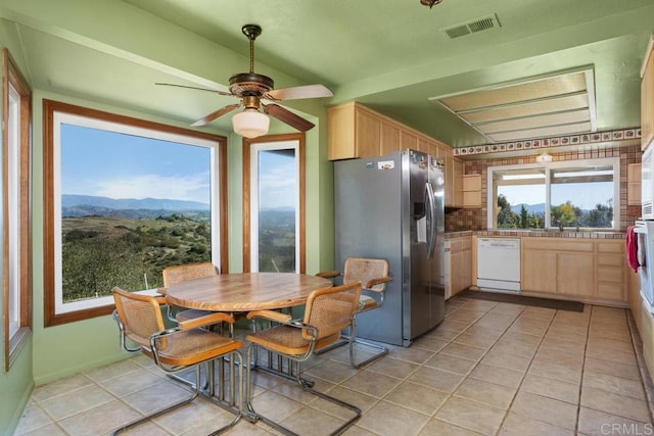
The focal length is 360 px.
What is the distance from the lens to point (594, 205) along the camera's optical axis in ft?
18.3

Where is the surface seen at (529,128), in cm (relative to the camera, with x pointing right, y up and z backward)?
(254, 113, -455)

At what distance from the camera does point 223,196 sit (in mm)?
4027

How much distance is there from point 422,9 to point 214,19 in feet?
4.26

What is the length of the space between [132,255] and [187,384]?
141cm

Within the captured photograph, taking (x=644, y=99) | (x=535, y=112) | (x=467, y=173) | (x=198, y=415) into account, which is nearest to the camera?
(x=198, y=415)

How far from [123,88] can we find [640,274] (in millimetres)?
4093

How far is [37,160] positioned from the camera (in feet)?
8.73

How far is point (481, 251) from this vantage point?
5773mm

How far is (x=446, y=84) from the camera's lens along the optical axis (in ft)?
10.0

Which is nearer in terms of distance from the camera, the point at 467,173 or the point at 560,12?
the point at 560,12

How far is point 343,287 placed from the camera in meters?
2.06

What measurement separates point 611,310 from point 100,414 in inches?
215

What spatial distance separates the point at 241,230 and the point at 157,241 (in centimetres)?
84

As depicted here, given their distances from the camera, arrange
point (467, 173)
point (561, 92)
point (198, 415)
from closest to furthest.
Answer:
point (198, 415) < point (561, 92) < point (467, 173)

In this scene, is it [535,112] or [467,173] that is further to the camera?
[467,173]

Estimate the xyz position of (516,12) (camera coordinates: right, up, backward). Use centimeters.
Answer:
(118, 128, -226)

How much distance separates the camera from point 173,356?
188 cm

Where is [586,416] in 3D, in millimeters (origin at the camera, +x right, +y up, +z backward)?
(1524, -1167, -2139)

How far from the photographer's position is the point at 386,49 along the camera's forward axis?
9.02 ft

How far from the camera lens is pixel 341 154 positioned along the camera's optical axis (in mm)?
3613

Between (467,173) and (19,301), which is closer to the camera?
(19,301)

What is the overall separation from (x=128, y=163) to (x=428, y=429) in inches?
127
